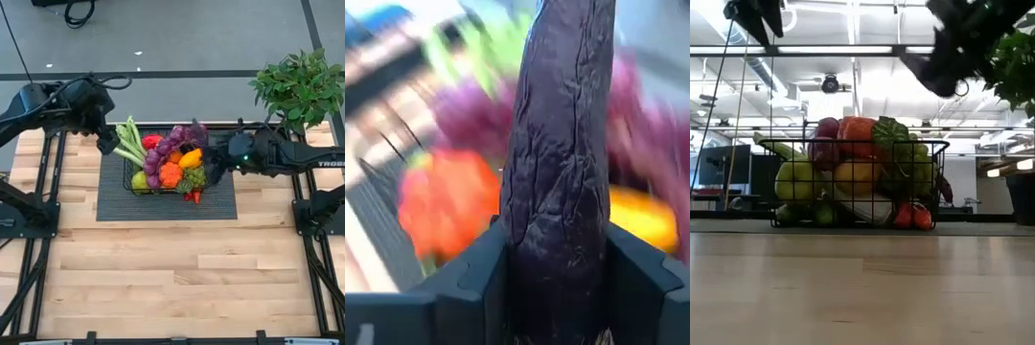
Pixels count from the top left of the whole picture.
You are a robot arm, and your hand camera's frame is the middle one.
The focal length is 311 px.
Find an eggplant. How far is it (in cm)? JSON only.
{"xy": [562, 153], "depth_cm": 7.7}
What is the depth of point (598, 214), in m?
0.08
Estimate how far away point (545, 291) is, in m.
0.08
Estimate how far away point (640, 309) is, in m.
0.07
